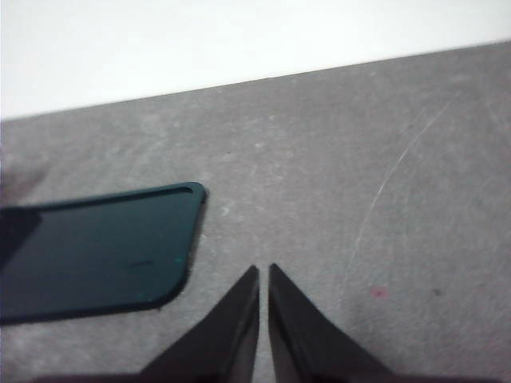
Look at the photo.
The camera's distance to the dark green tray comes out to 0.321m.
